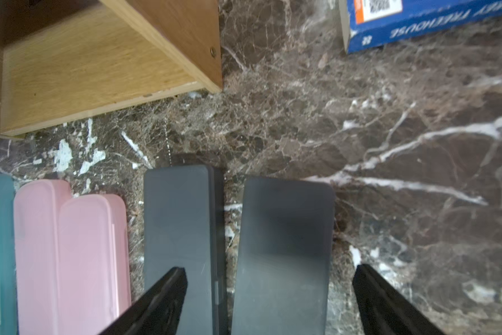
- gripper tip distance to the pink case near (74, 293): 23.6 centimeters
